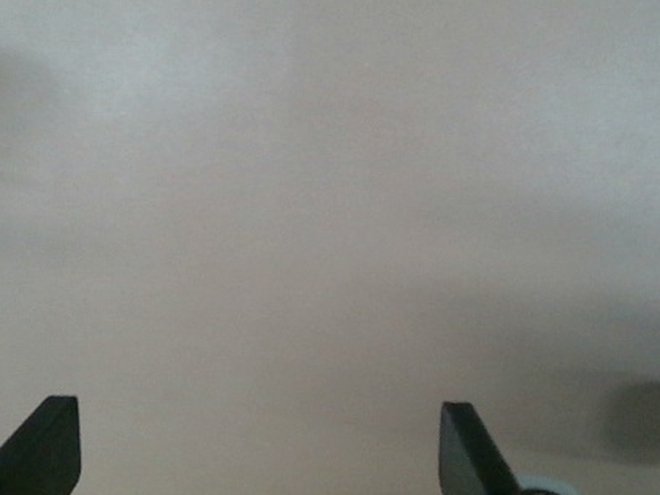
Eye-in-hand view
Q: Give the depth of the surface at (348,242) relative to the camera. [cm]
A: around 55.5 centimeters
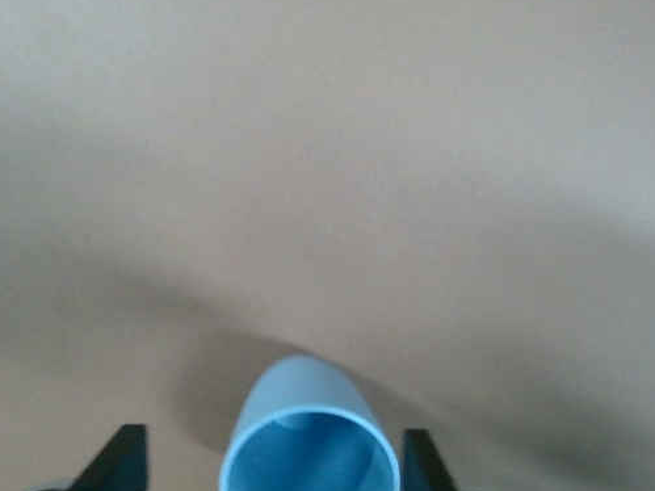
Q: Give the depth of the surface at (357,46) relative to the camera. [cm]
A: around 29.2 centimeters
